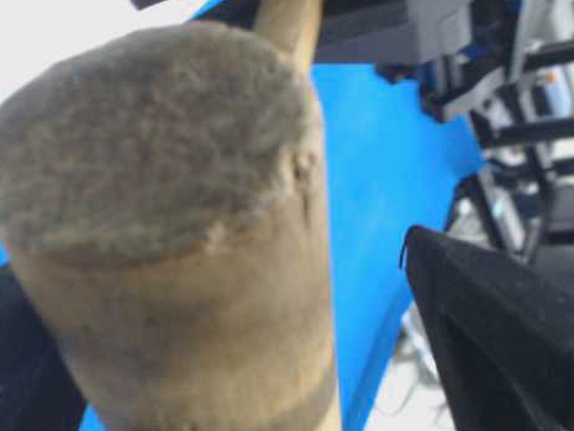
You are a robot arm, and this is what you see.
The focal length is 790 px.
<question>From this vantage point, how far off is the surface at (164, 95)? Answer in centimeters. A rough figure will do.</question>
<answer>9</answer>
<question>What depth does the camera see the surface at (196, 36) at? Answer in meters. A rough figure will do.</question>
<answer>0.10</answer>
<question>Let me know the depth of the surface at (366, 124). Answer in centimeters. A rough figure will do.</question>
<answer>60</answer>
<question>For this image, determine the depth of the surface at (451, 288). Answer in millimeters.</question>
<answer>136</answer>
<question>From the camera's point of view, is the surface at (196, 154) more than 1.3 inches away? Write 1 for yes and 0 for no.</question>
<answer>1</answer>
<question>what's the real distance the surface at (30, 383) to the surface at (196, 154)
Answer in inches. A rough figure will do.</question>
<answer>3</answer>
